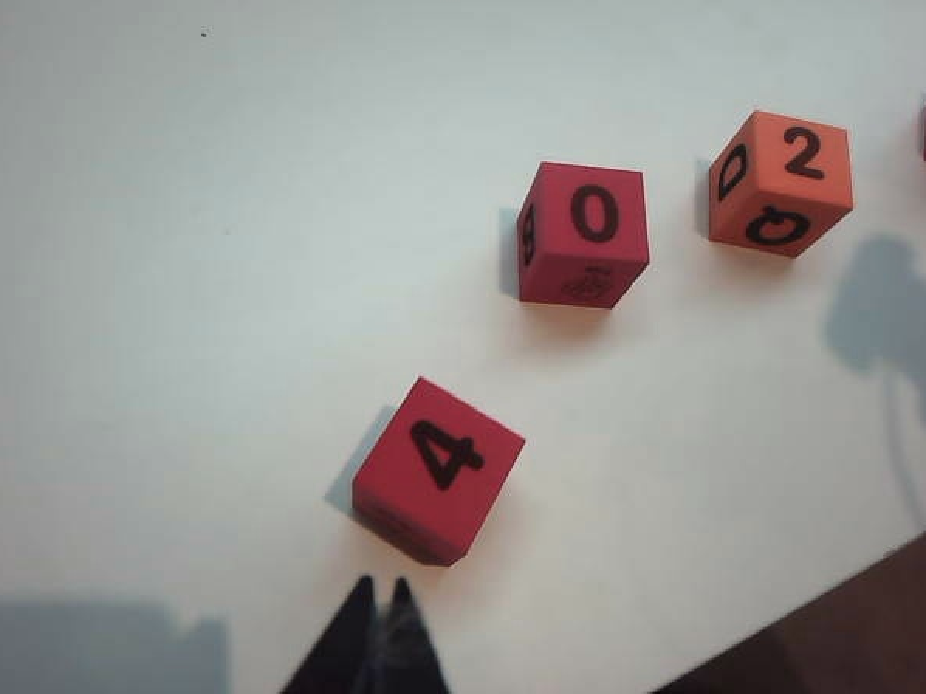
<question>After mirroring the image left-to-right, is the orange block seen at <779, 182> on the right or left side?
[A] right
[B] left</question>
<answer>B</answer>
<question>Which way should the gripper move sideways to bump into the orange block seen at <779, 182>, right or left, from the camera's view?
[A] left
[B] right</question>
<answer>B</answer>
<question>If pixel rows were numbered from the bottom of the photo upward, which of the orange block seen at <779, 182> or the red block seen at <428, 484> would sit on a higher-numbered row?
[A] the orange block
[B] the red block</question>
<answer>A</answer>
